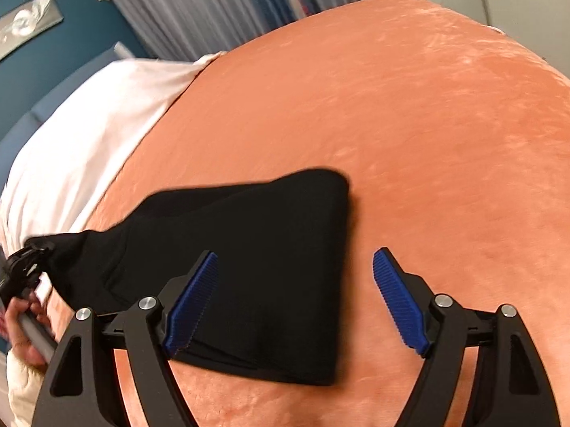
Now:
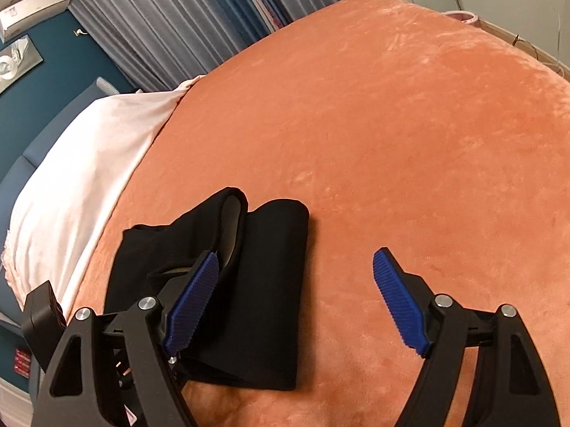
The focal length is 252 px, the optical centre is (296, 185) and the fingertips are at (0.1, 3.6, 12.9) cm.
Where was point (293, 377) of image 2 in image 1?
[331, 370]
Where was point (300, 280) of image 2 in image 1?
[341, 259]
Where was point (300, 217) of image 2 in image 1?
[342, 192]
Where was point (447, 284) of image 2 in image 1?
[499, 271]
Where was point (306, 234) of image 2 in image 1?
[347, 211]
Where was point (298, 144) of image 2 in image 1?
[338, 119]
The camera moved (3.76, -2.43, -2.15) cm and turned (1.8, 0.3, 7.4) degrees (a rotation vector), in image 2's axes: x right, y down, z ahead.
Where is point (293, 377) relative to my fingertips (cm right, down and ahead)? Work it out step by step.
Same point in image 1: (331, 370)
Lens distortion: too large to triangulate
Depth: about 13.3 cm
Right of the camera: about -0.2 cm
Down from the camera: about 13.0 cm
From the fingertips = (right, down, depth) - fingertips = (-0.2, 13.0, 13.3) - (0.1, 3.6, 12.9) = (-0.3, 9.4, 0.4) cm
Between the fingers? no
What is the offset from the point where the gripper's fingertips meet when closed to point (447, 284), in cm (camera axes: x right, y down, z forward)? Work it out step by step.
Same point in image 1: (499, 271)
Lens distortion: too large to triangulate
Depth: about 13.6 cm
Right of the camera: about 10.2 cm
Down from the camera: about 6.7 cm
From the fingertips = (right, down, depth) - fingertips = (10.2, 6.7, 13.6) - (0.1, 3.6, 12.9) = (10.1, 3.1, 0.7) cm
Between the fingers? no
